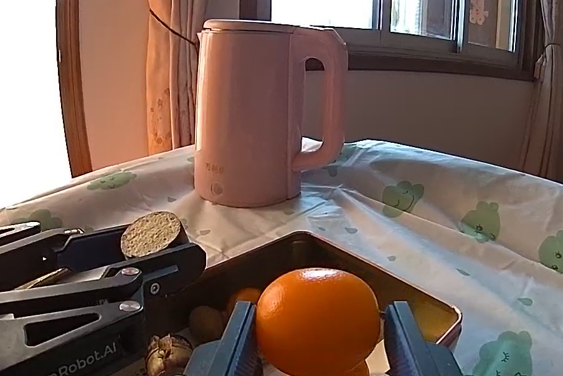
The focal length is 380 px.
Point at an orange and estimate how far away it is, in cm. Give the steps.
Location: (316, 318)
Opposite edges: (255, 323), (380, 323)
Apparent size = 380 - 255 = 125 px
Real size ≈ 3.7 cm
Depth = focal length * real size / apparent size = 380 * 3.7 / 125 = 11.2 cm
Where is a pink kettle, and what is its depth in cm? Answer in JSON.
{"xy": [250, 161], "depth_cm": 42.9}
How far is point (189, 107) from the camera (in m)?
0.95
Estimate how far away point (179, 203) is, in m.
0.44
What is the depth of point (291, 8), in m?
1.20
